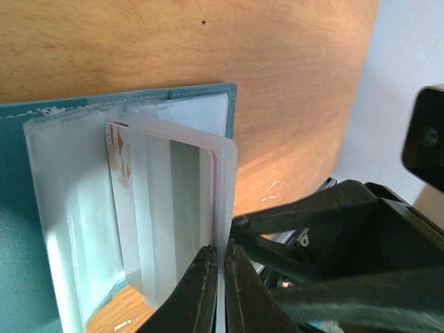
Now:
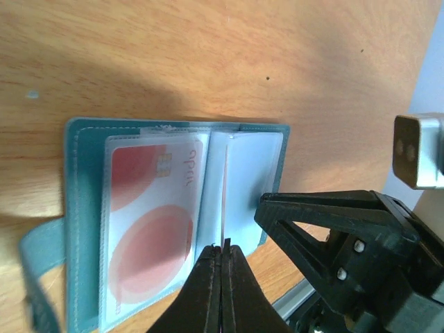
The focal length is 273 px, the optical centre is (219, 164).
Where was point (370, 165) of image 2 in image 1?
[330, 116]
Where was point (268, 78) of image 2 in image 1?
[204, 21]
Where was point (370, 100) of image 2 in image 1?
[328, 46]
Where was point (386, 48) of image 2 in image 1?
out of view
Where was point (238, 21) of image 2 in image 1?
out of view
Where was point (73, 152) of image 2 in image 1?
out of view
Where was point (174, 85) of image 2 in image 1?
[56, 36]
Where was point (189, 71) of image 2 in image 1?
[78, 13]
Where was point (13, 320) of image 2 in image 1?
out of view
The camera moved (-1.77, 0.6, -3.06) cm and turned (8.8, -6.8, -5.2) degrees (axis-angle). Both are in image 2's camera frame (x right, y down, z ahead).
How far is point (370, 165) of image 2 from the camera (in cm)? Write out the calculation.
Same point in image 1: (330, 116)
Lens distortion: small
Without the rotation = (330, 116) rotated by (-8.8, 6.8, 5.2) degrees = (370, 169)
Parallax in y = 169 − 165 = 4 px, too small to triangulate
Depth by eye ≈ 44.9 cm
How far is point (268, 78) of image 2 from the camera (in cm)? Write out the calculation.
Same point in image 1: (204, 21)
Lens distortion: small
Without the rotation = (204, 21) rotated by (-8.8, 6.8, 5.2) degrees = (247, 71)
Parallax in x = 247 − 268 = -21 px
Pixels from centre = 247 − 219 = 28 px
Depth = (focal length × move right − pixels from centre × move ahead) / parallax = (273 × (-1.77) − 28 × (-3.06)) / (-21) = (-483.21 − (-85.68)) / (-21) = -397.53 / (-21) = 18.9 cm
